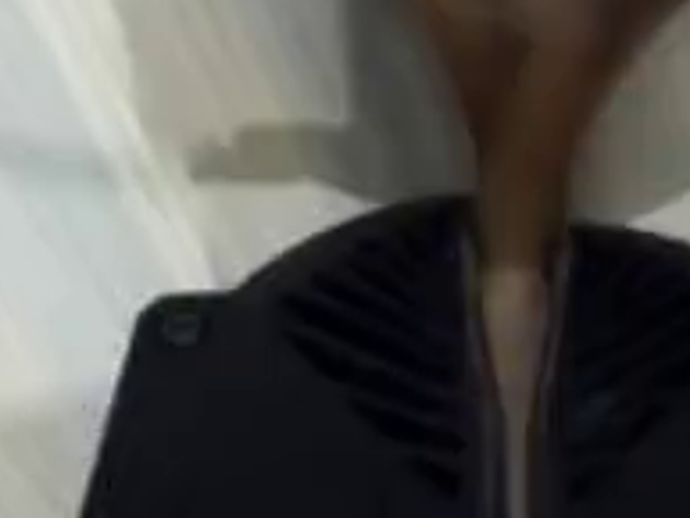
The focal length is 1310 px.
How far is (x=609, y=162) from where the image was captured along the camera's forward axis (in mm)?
199

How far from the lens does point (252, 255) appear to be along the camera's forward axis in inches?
8.46

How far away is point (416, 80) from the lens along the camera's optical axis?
7.55 inches

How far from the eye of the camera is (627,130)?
195 mm

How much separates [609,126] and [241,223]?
0.060 metres

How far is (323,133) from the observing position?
0.198 meters

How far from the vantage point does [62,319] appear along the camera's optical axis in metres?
0.226

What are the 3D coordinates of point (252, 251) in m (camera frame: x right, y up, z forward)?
(-0.015, 0.001, 0.214)

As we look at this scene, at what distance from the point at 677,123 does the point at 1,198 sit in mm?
105

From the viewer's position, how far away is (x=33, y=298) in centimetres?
22.4

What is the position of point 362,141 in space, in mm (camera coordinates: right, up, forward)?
(3, 18, 199)

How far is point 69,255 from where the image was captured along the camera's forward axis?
217 mm

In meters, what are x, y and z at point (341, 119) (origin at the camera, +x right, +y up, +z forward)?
(0.000, 0.021, 0.197)

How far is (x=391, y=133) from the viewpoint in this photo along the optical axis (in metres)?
0.198
